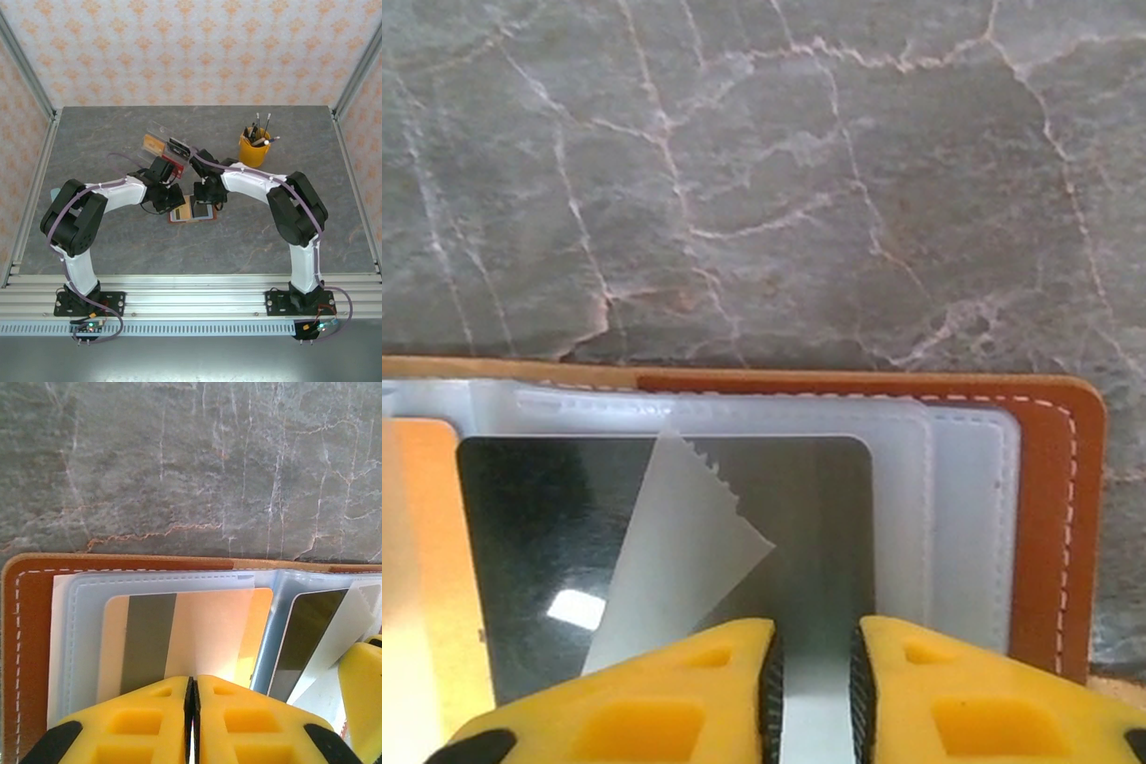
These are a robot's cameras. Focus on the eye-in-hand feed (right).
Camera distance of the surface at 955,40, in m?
0.081 m
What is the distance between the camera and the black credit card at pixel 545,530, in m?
0.102 m
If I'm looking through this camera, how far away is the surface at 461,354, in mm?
107 mm
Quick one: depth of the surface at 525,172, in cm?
9.8 cm
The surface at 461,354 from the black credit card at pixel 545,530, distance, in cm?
2.8 cm
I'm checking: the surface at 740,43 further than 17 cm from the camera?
no
